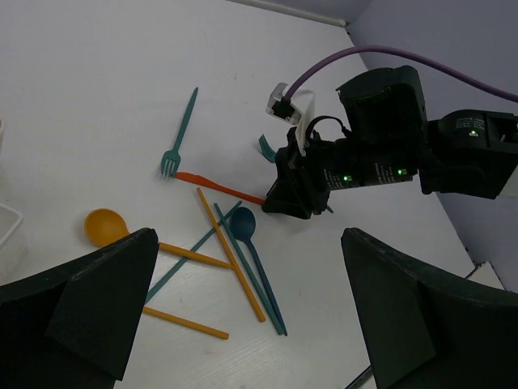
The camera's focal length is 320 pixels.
Operator: If a scanner read this picture from top to bottom, which of the blue spoon at (241, 219) or the orange stick at (241, 279) would get scanned first?
Robot: the blue spoon
Operator: If you read the image row by row starting at the bottom edge, which of the teal fork at (171, 158) or the orange stick at (241, 279) comes up first?
Robot: the orange stick
Operator: Which of the blue spoon at (241, 219) or the teal fork at (171, 158) has the larger y coordinate if y increases downward in the image?
Robot: the blue spoon
Operator: Suppose the picture is rotated 360 degrees. Which side of the gripper would the teal fork at (171, 158) then be on, right or left?
Robot: left
